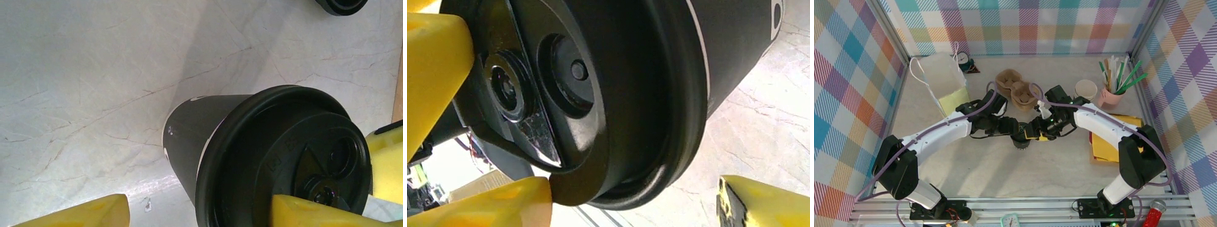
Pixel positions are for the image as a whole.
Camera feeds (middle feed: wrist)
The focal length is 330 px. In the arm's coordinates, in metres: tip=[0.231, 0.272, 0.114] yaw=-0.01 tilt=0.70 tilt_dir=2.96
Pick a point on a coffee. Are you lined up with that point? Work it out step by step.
Coffee: pixel (616, 32)
Spot straight below the gripper: (765, 80)
Offset right in the image: about 0.007 m (as if seen from straight overhead; perspective puts the point's pixel left of the landing spot)
Offset up in the image: about 0.050 m
Image right, in the arm's axes = (cos(yaw), sin(yaw)) = (cos(-0.01), sin(-0.01)) = (1.000, -0.010)
Image up, in the arm's axes = (-sin(yaw), cos(yaw)) = (0.010, 1.000)
Move = offset right * image right + offset up * image up = 0.007 * (1.000, -0.010) + 0.050 * (0.010, 1.000) = (0.007, 0.050) m
Target = tip + move = (0.231, 0.272) + (0.007, 0.050) = (0.238, 0.322) m
Distance to move = sqrt(0.007^2 + 0.050^2) = 0.050 m
Lined up (within 0.02 m)? 0.050 >= 0.02, so no
